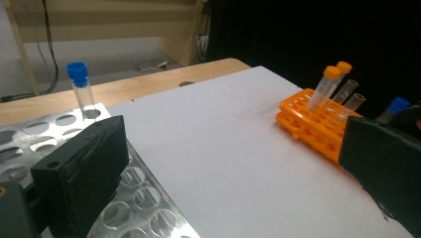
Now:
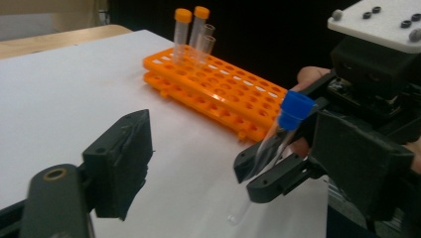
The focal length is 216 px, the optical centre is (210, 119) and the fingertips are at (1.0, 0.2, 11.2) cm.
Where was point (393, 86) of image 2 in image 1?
out of view
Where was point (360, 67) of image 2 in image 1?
out of view
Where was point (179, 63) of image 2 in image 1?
[313, 110]
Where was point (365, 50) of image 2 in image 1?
out of view
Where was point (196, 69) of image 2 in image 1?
[332, 120]
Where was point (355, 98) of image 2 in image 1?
out of view
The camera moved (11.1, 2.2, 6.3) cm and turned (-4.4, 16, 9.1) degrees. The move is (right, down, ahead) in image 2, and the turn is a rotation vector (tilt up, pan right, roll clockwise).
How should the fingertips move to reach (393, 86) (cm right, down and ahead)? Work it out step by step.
Match in image 1: out of view, so can't triangulate
Depth by eye ≈ 12.5 cm
Right of the camera = (x - centre x) · depth / focal length = (393 - 210) · 12.5 / 216 = 10.6 cm
Down from the camera = (y - centre y) · depth / focal length = (86 - 119) · 12.5 / 216 = -1.9 cm
From the fingertips = (right, down, depth) - fingertips = (10.6, -1.9, 12.5) - (1.0, 0.2, 11.2) = (9.6, -2.1, 1.3) cm
Between the fingers? no
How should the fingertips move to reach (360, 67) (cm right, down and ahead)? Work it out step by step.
Match in image 1: out of view, so can't triangulate
Depth by eye ≈ 13.3 cm
Right of the camera ≈ 9.4 cm
Down from the camera ≈ -3.2 cm
From the fingertips = (right, down, depth) - fingertips = (9.4, -3.2, 13.3) - (1.0, 0.2, 11.2) = (8.4, -3.4, 2.1) cm
Between the fingers? no
